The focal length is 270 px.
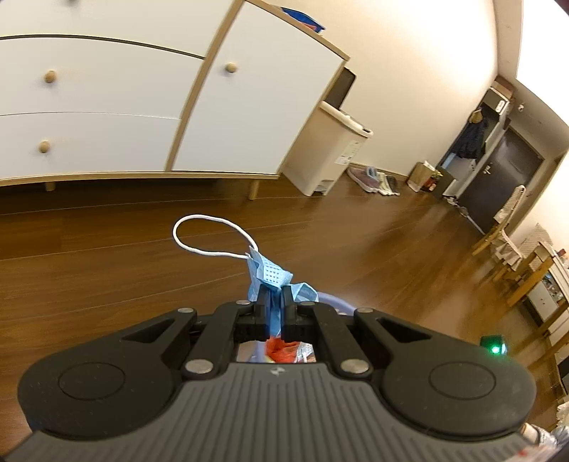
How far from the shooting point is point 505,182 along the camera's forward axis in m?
2.760

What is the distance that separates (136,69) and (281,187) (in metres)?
0.733

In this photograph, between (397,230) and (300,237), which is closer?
(300,237)

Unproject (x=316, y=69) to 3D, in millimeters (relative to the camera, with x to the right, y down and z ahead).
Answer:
(75, -422, 584)

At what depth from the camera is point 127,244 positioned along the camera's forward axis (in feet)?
1.657

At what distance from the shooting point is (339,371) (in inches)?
2.49

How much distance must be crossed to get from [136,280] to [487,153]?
4.074m

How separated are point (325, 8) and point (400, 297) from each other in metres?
1.193

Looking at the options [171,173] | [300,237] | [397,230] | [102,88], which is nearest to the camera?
[102,88]

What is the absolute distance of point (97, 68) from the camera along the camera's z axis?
30.0 centimetres

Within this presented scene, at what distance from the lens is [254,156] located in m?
0.693

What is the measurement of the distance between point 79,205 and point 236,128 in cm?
42.6

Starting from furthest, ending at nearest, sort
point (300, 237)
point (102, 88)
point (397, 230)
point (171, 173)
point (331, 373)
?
1. point (397, 230)
2. point (300, 237)
3. point (171, 173)
4. point (102, 88)
5. point (331, 373)

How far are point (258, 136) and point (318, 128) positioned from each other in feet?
1.485

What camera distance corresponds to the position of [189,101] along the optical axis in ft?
1.541

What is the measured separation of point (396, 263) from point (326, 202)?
398 millimetres

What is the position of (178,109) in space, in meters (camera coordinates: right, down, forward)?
(-0.220, -0.256, 0.466)

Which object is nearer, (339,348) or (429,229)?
(339,348)

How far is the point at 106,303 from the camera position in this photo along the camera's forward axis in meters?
0.391

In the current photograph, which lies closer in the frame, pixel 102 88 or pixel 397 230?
pixel 102 88

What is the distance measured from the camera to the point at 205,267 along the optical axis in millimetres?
575

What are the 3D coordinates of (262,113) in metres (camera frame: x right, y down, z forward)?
(-0.059, -0.298, 0.605)

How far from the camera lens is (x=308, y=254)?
0.807 m
